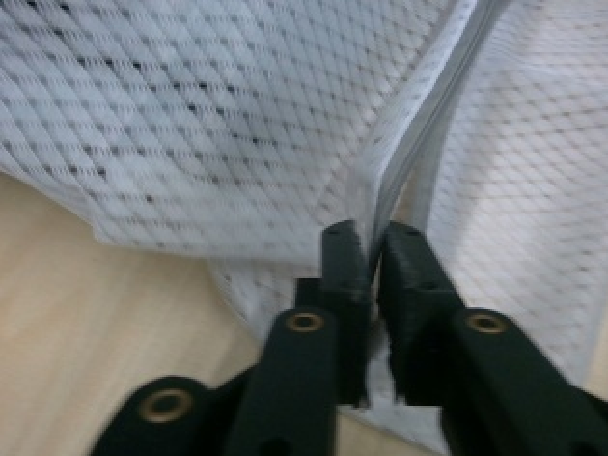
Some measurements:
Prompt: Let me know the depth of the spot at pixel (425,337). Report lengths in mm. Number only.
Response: 75

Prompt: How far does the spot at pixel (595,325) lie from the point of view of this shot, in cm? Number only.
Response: 12.8

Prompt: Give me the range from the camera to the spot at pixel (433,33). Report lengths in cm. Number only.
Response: 17.6

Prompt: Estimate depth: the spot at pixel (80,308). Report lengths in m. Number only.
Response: 0.143

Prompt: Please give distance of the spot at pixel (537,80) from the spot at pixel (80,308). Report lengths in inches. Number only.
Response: 7.7

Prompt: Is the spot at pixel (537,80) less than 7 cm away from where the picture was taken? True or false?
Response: False.

